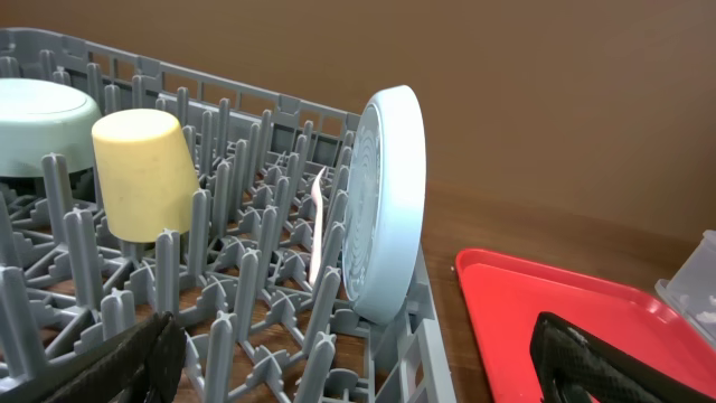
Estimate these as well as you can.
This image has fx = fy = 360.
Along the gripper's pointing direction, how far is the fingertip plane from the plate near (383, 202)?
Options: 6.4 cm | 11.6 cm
11.6 cm
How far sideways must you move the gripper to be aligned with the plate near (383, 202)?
1.5 cm right.
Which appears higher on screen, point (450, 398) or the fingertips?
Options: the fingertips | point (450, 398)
the fingertips
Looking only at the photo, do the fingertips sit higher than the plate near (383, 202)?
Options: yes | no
no
